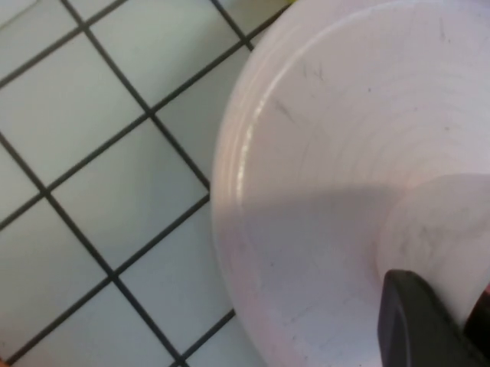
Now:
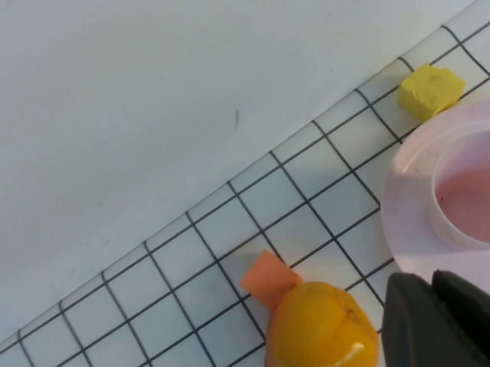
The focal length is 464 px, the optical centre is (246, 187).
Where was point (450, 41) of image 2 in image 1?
out of view
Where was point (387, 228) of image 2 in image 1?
[231, 239]
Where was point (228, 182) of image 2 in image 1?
out of view
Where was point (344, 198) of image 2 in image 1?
[137, 175]
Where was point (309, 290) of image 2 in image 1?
out of view
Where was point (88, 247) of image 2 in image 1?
out of view
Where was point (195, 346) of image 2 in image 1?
out of view
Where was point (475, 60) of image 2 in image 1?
out of view
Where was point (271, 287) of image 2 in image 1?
out of view
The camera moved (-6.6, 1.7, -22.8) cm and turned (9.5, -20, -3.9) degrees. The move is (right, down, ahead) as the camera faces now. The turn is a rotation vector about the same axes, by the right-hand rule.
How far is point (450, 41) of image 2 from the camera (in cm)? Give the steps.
Same point in image 1: out of view, so can't triangulate
Depth by eye ≈ 44.5 cm
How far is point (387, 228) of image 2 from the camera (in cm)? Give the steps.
Same point in image 1: (231, 239)
Lens distortion: small
Without the rotation = (231, 239) rotated by (-9.5, 20, 3.9) degrees = (394, 329)
Shift in y = 329 − 228 = 101 px
Pixels from centre = 329 − 187 = 142 px
Depth = (focal length × move down − pixels from centre × move ahead) / shift = (464 × 1.7 − 142 × (-22.8)) / 101 = (788.8 − (-3237.6)) / 101 = 4026.4 / 101 = 39.9 cm
